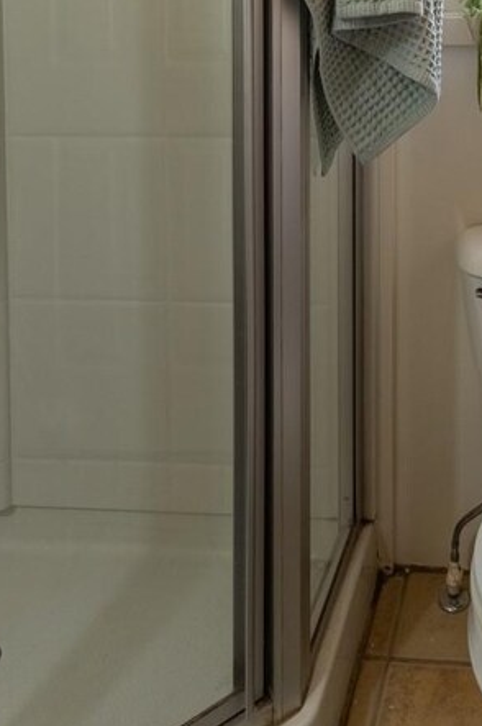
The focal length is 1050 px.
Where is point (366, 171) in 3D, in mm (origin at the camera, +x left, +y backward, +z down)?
(-235, -1936, -359)

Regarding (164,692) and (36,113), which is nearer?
(164,692)

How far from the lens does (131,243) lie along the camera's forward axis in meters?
1.89

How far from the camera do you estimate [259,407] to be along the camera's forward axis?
143cm

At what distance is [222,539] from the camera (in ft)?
5.32

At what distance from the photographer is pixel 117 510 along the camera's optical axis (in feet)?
6.56

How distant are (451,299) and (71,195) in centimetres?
75

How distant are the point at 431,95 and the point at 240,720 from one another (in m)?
0.88

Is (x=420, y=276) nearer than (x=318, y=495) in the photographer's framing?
No

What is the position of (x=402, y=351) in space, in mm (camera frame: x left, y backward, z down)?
(-316, -2061, -24)

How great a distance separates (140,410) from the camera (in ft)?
6.41

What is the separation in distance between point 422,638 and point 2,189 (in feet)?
3.63

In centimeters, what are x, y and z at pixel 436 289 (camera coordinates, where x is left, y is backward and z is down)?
(-38, -201, -14)

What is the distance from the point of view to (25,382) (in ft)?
6.49

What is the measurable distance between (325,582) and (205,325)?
0.46 metres

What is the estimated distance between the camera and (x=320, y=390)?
1.67m

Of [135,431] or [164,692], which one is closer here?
[164,692]

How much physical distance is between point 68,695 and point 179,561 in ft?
1.05

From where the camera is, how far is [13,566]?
1967 mm

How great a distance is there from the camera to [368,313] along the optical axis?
80.3 inches

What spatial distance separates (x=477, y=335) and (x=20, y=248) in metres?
0.83
